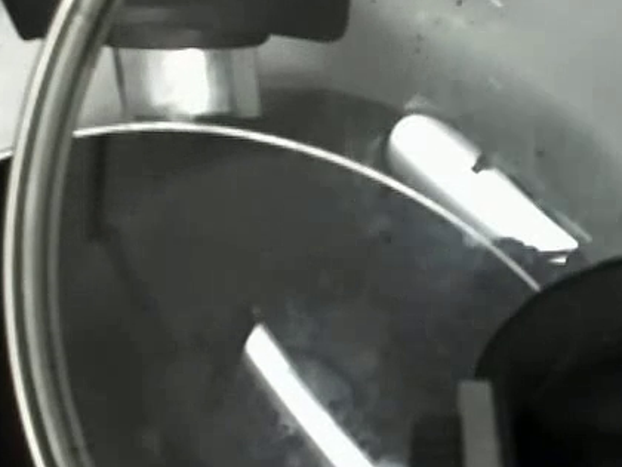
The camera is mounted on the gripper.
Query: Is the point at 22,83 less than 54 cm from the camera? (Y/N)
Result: Y
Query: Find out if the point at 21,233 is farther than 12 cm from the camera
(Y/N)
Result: Y
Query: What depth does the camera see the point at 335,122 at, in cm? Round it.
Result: It's 37 cm away.
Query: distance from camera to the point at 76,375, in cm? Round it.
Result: 24 cm.
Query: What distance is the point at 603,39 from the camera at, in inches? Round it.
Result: Roughly 13 in from the viewpoint.
